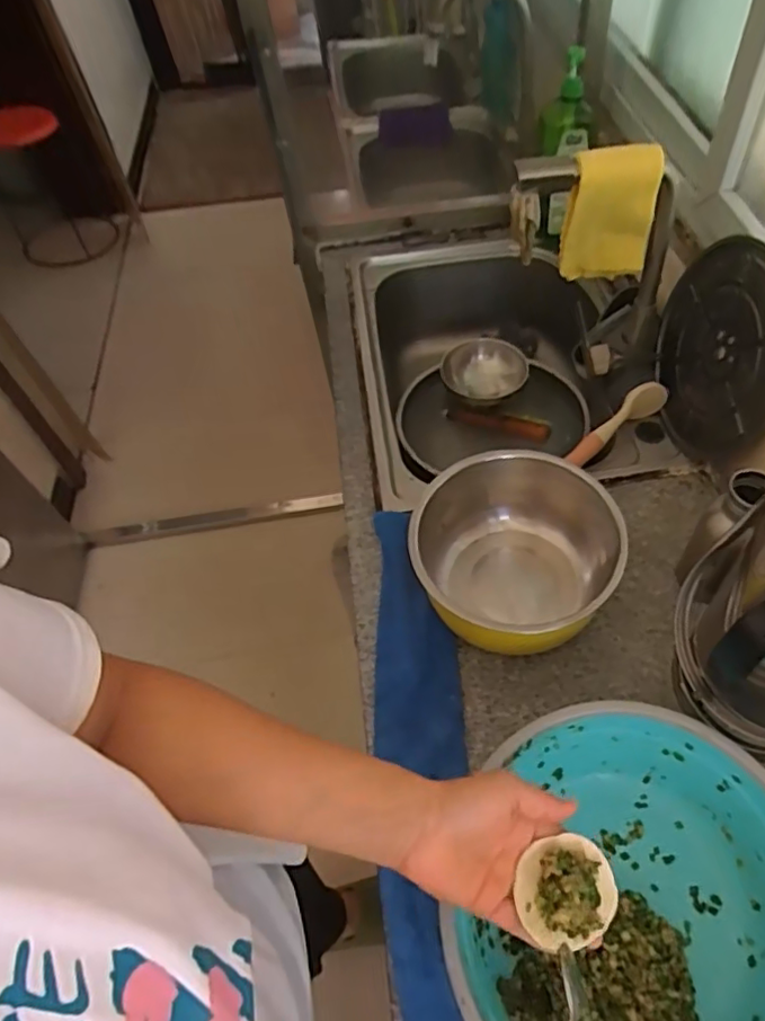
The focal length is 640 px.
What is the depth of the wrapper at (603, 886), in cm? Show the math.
Endpoints: (571, 833), (572, 952)
True size ~ 8.2 cm
Size in pixels = sqrt((572 - 571)**2 + (952 - 833)**2) = 119 px
Distance = focal length * true size / size in pixels = 640 * 8.2 / 119 = 44.1 cm
